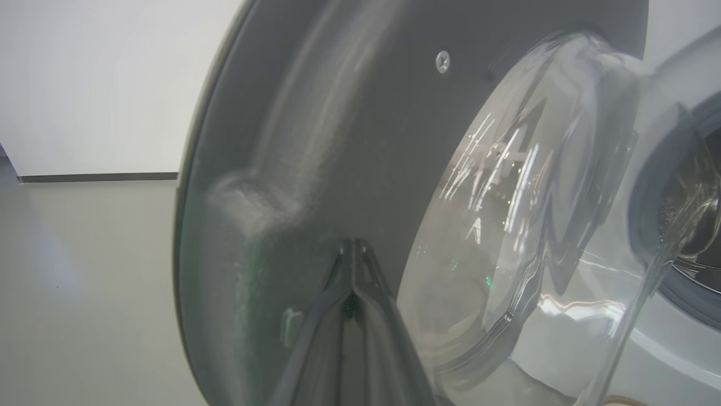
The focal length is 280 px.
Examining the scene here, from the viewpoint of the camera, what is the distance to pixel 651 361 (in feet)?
1.19

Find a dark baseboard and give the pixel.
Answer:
(96,177)

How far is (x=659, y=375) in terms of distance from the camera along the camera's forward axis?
361 mm

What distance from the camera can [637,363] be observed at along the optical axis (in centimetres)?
35.9
